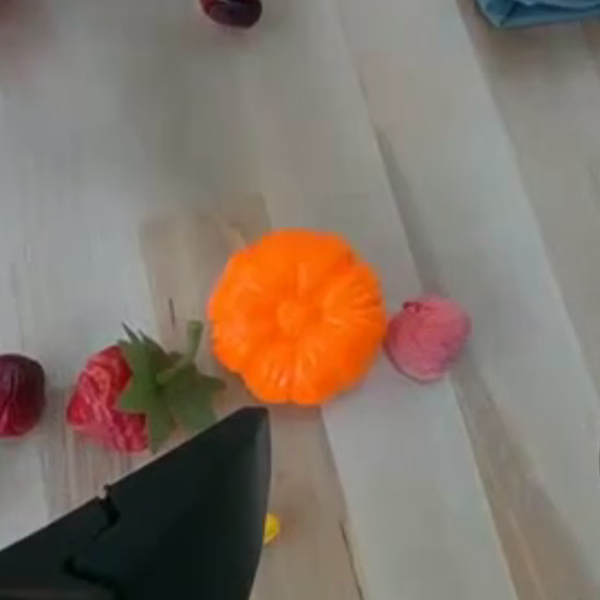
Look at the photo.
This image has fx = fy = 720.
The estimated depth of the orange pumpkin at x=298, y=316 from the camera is 199mm.
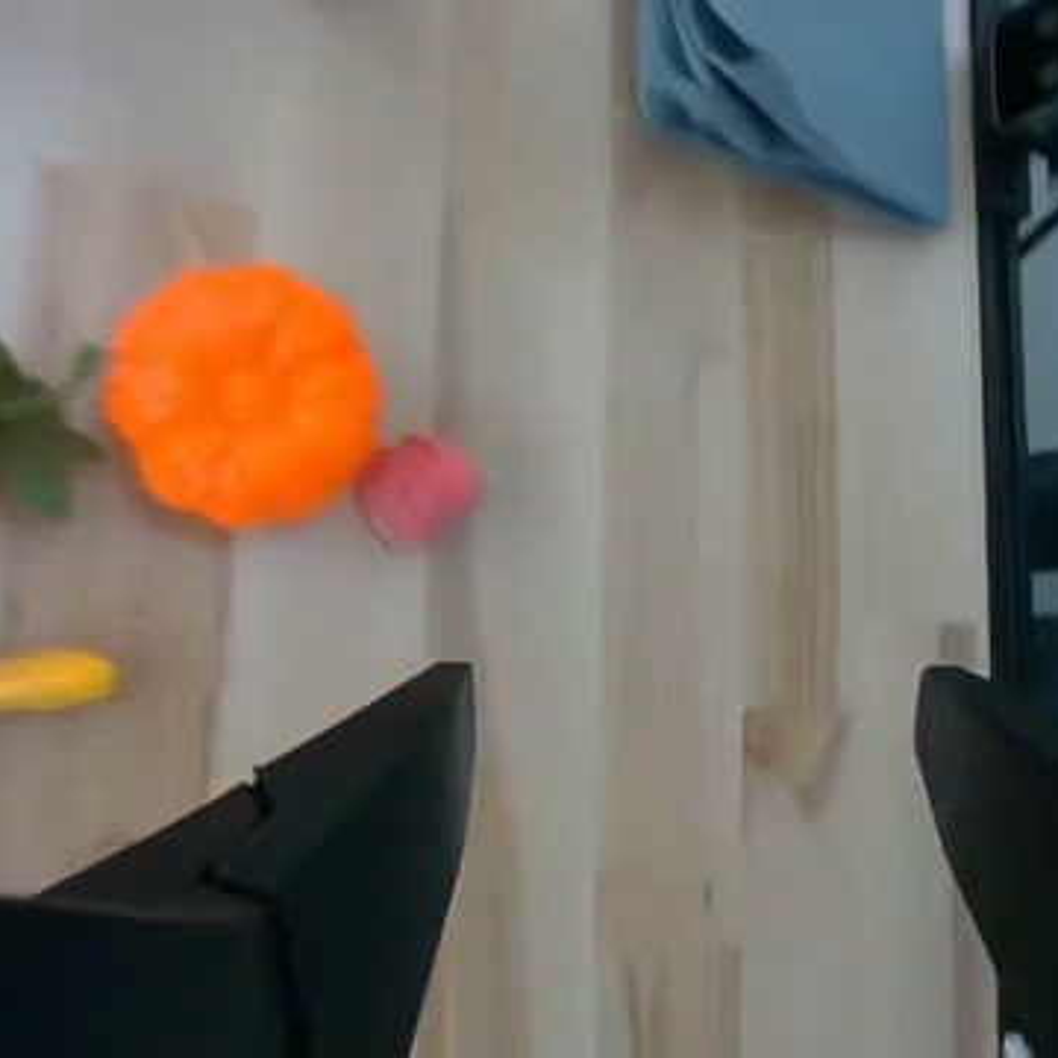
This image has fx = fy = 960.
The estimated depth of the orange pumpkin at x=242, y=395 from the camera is 177mm.
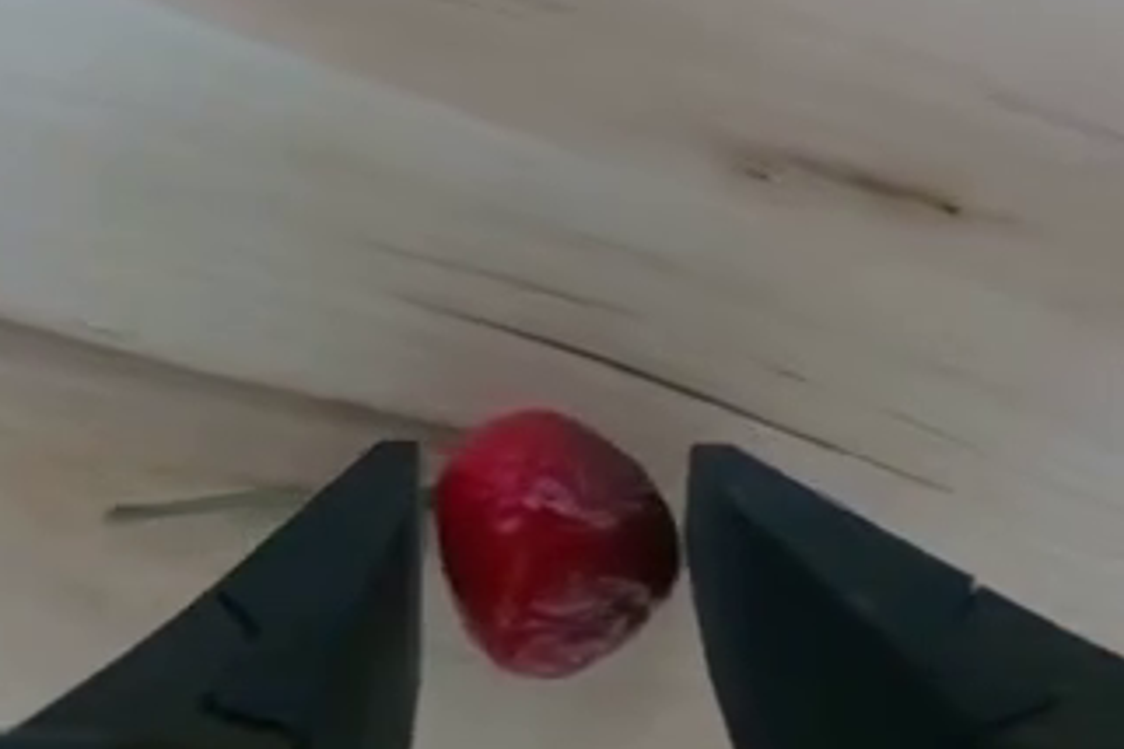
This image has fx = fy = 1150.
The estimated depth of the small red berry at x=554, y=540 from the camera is 102mm.
